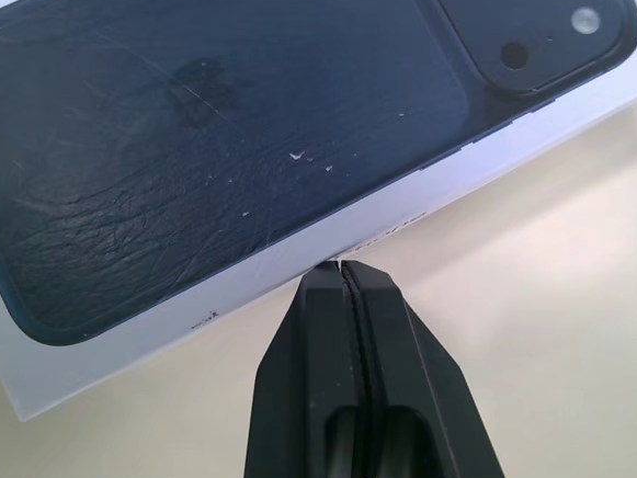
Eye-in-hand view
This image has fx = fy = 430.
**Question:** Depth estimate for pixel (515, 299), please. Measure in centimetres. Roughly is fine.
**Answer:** Pixel (515, 299) sits about 13 centimetres away.

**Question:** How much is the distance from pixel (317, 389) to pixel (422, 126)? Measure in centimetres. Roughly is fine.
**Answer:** Roughly 7 centimetres in a straight line.

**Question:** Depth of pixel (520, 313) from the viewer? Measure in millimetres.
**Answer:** Looks like 134 millimetres.

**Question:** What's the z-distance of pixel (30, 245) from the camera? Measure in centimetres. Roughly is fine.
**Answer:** Around 9 centimetres.

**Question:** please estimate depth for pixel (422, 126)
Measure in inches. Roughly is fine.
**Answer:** About 4 inches from the camera.

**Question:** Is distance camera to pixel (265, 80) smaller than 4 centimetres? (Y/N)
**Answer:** N.

